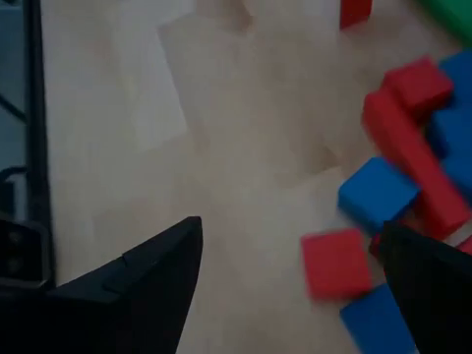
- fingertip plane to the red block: 3.5 cm
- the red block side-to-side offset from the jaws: 2.7 cm right
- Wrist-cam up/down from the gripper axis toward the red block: down
